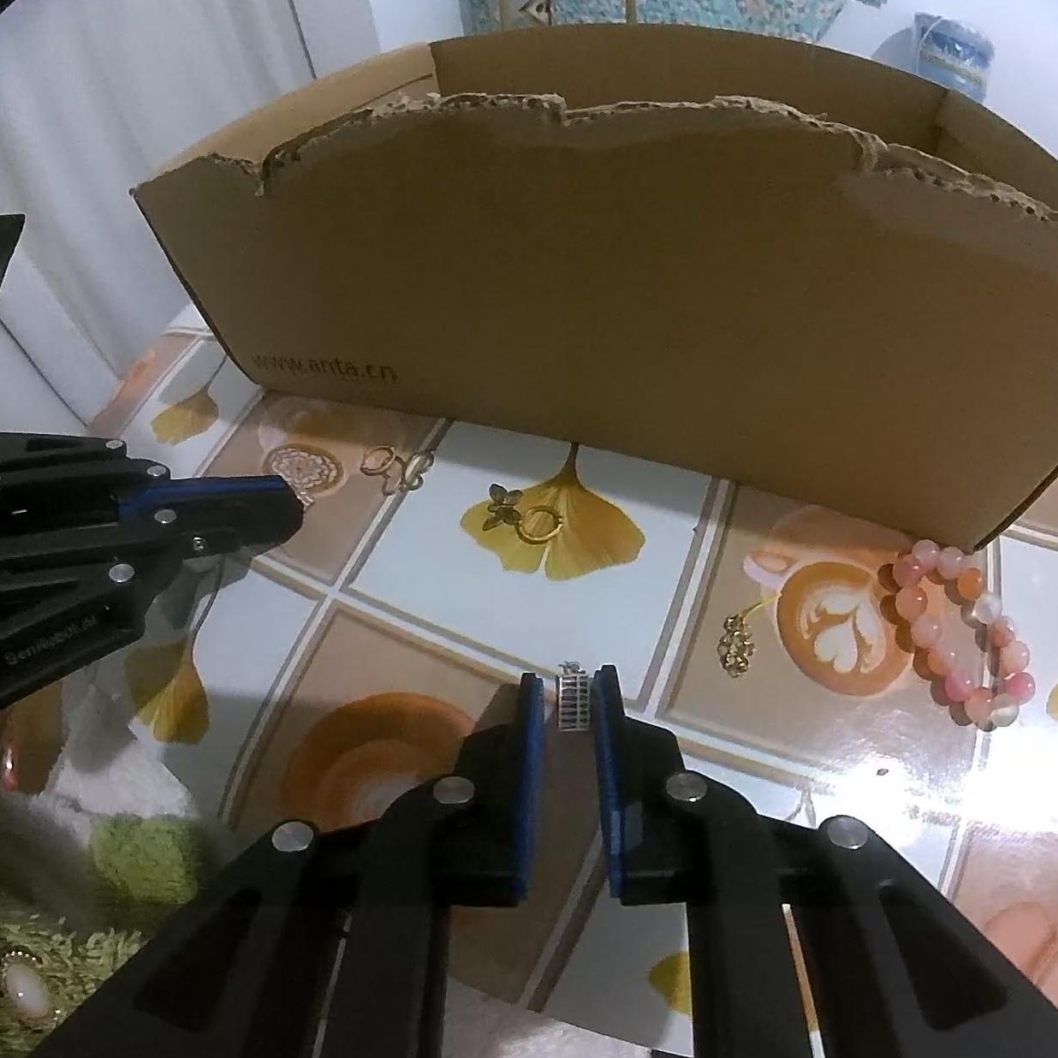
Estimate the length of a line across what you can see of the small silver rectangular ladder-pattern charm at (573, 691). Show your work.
Actual size ≈ 1.7 cm
Endpoints: (572, 730), (574, 661)
Size in pixels = √((574 − 572)² + (730 − 661)²) = 69 px
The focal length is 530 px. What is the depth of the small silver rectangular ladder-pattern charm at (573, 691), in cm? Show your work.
Depth = focal length × actual size ÷ size in pixels = 530 × 1.7 ÷ 69 = 13.1 cm
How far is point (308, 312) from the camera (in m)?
0.14
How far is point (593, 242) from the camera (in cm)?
9.6
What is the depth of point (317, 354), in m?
0.16
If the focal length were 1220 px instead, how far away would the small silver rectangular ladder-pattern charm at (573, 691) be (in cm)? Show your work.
Depth = focal length × actual size ÷ size in pixels = 1220 × 1.7 ÷ 69 = 30.1 cm
